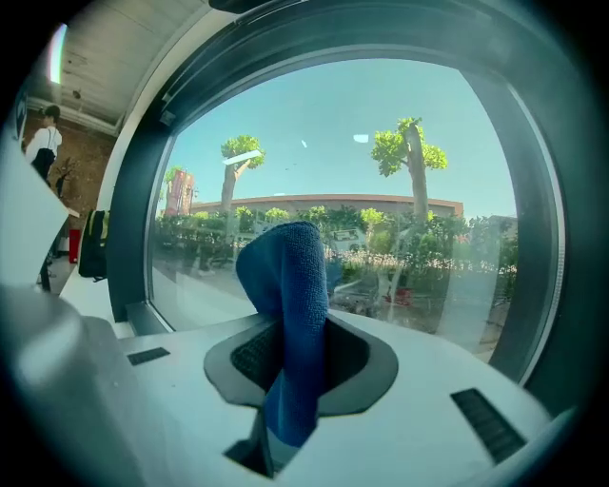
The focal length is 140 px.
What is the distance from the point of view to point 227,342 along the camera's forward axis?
54mm

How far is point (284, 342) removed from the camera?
0.268ft

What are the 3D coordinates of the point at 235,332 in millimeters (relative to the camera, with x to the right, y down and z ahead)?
(-37, 50, 64)

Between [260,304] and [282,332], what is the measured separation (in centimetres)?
3.2

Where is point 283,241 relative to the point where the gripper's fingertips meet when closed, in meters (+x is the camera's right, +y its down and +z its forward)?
(-0.008, -0.052, -0.011)

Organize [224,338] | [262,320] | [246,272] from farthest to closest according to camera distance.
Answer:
[246,272] > [262,320] > [224,338]

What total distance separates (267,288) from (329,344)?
0.196 ft

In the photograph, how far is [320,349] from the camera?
0.07 metres

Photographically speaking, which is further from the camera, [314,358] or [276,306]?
[276,306]

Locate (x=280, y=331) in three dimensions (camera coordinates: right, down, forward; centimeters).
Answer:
(-1.6, 6.1, 8.3)

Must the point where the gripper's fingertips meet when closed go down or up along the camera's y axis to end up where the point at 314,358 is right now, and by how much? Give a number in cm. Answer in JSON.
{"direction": "down", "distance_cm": 2.0}

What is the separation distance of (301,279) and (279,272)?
0.02 metres

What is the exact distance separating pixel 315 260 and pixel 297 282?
1.8 cm

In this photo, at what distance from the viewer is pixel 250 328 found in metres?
0.07

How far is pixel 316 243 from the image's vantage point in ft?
0.32

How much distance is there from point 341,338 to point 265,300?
2.47 inches

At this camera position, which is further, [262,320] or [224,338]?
[262,320]

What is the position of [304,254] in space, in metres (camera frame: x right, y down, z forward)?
(0.000, 0.010, 0.092)

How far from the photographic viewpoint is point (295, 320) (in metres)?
0.08

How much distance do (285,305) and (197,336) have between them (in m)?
0.05

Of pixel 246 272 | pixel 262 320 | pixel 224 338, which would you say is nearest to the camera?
pixel 224 338

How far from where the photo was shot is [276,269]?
0.10m

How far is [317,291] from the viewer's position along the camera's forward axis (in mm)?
84

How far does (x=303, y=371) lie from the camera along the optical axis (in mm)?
70

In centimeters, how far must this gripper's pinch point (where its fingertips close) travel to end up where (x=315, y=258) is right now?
4.5
